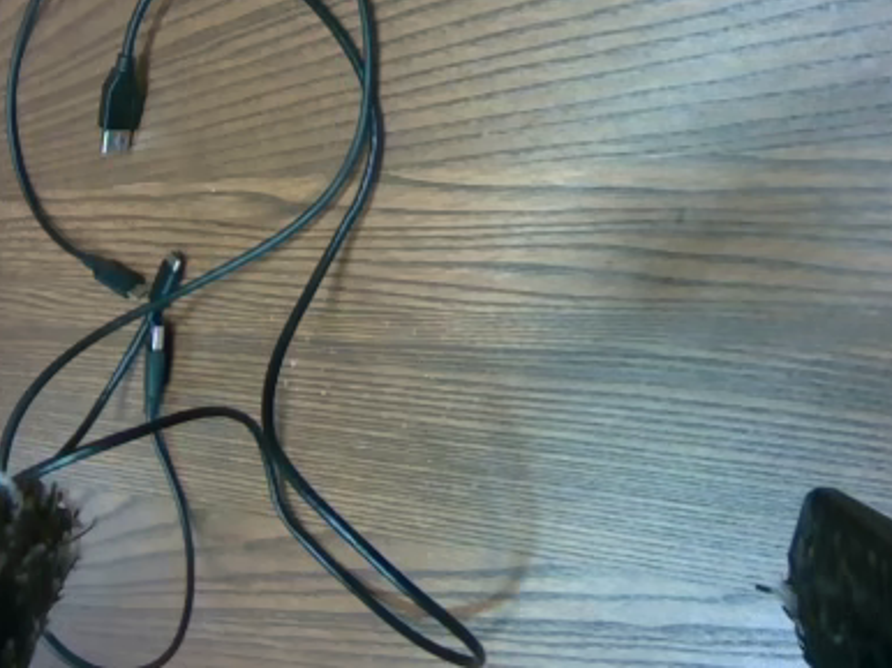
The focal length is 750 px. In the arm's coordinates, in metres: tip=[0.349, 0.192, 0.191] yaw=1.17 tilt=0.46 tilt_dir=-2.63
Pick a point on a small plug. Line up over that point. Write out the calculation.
Small plug: at (119, 116)
Going straight down, the gripper lands at: (639, 268)
Error right in the picture ≈ -0.242 m
Error up in the picture ≈ 0.055 m
Picture right, in the arm's axes = (cos(yaw), sin(yaw)) = (cos(1.17), sin(1.17)) = (0.390, 0.921)
Picture up, in the arm's axes = (-sin(yaw), cos(yaw)) = (-0.921, 0.390)
Move = error right × picture right + error up × picture up = -0.242 × (0.390, 0.921) + 0.055 × (-0.921, 0.390) = (-0.145, -0.201) m
Target = tip + move = (0.349, 0.192) + (-0.145, -0.201) = (0.204, -0.009) m
Distance to move = √((-0.145)² + (-0.201)²) = 0.248 m
Lined up before moving (within 0.02 m)? 0.248 ≥ 0.02, so no
